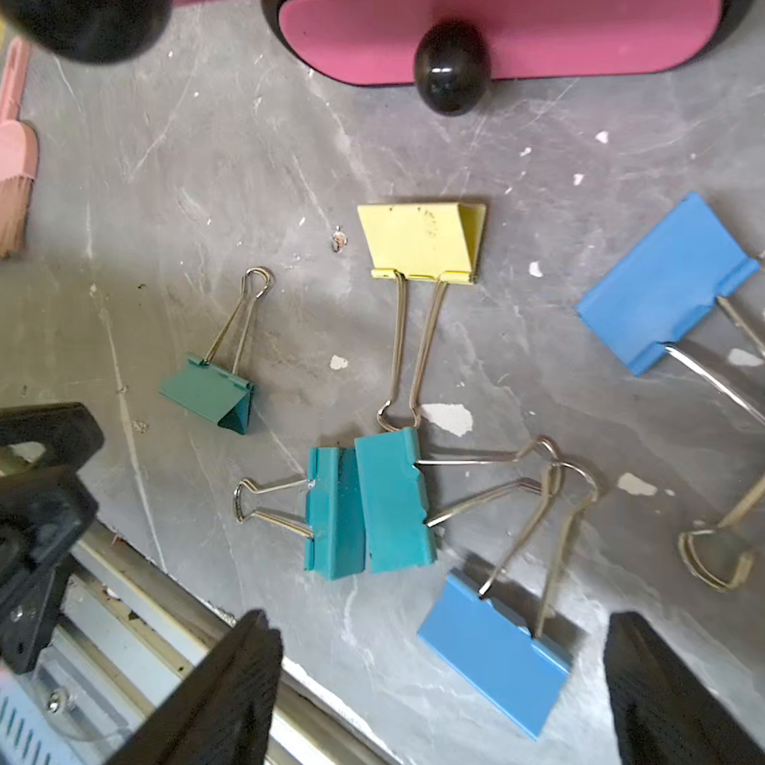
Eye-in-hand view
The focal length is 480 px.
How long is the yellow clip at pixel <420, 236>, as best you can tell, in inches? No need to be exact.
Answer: About 2 in
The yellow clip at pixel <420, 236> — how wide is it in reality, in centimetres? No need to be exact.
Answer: About 3 cm
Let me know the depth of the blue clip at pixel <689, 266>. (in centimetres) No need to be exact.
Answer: About 16 cm
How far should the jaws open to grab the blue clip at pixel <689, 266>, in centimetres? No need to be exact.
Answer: About 3 cm
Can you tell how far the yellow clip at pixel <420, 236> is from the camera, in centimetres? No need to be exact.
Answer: About 21 cm
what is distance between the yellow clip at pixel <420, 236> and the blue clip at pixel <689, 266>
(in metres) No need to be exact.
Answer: About 0.10 m
